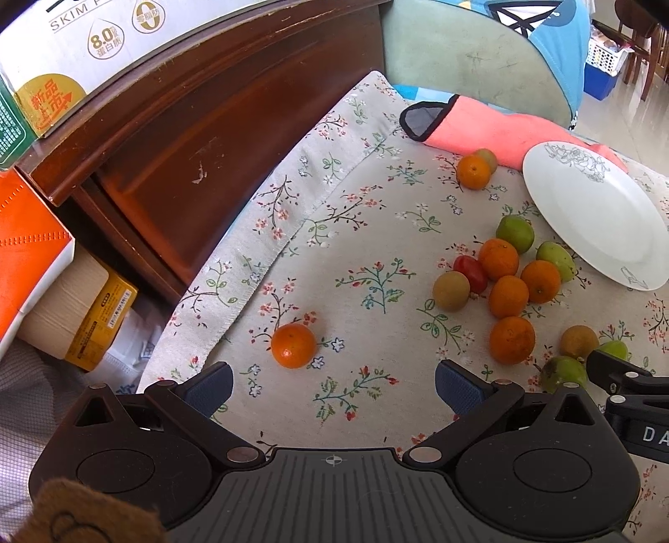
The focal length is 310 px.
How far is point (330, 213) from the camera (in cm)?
28.1
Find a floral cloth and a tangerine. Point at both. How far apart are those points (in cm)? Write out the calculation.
Floral cloth: pixel (342, 244), depth ≈ 25.7 cm
Tangerine: pixel (293, 346), depth ≈ 19.5 cm
Gap in the image plane ≈ 8.0 cm
Depth gap = 25.7 − 19.5 = 6.2 cm
Total distance = √(gap in the image plane² + depth gap²) = √(8.0² + 6.2²) = 10.1 cm
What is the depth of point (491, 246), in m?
0.21
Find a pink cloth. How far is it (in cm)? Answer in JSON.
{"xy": [472, 125], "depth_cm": 28.3}
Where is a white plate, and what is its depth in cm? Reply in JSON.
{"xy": [588, 200], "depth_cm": 23.9}
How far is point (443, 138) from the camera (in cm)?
28.6
